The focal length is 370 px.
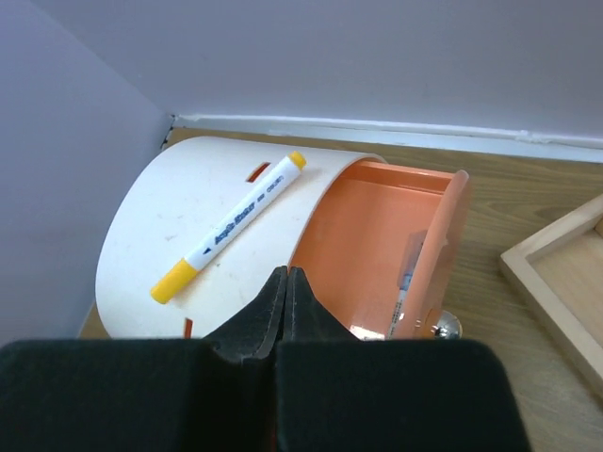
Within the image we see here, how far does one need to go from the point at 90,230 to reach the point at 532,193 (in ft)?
2.219

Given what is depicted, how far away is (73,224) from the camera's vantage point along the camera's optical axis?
620mm

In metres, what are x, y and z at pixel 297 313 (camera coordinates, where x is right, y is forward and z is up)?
(-0.002, 0.096, -0.022)

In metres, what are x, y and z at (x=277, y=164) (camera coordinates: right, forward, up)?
(-0.018, 0.251, 0.043)

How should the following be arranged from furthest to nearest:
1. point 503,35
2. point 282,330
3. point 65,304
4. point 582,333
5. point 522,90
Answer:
point 65,304, point 522,90, point 503,35, point 582,333, point 282,330

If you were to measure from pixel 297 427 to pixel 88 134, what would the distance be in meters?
0.709

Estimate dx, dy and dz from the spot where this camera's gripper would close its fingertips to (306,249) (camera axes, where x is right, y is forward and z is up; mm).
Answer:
(8, 133, 4)

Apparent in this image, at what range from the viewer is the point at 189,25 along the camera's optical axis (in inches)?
18.22

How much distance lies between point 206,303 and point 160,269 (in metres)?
0.048

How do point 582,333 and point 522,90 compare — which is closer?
point 582,333

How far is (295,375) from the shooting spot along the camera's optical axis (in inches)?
1.26

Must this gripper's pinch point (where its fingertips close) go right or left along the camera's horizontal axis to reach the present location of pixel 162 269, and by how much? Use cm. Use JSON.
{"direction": "left", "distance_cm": 8.8}

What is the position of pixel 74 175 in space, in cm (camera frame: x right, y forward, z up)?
(-38.1, 60.9, 8.7)

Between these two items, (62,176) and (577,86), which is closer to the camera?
(577,86)

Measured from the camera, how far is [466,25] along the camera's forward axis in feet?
1.097

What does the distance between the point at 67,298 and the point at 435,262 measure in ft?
2.178

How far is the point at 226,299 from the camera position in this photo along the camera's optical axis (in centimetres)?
21.3

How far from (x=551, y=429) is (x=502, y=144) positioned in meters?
0.305

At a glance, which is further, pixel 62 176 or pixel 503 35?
pixel 62 176

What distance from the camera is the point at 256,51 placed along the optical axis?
467 mm

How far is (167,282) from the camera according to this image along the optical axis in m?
0.228

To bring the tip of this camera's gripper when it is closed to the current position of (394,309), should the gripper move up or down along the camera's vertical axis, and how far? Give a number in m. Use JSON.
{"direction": "down", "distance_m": 0.033}

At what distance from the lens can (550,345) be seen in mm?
348

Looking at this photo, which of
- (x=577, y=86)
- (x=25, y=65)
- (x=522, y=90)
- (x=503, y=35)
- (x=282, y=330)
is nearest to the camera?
(x=282, y=330)

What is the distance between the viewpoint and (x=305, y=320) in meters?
0.091

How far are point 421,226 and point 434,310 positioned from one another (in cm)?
6.6

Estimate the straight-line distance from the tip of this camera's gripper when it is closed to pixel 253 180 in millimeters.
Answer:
112
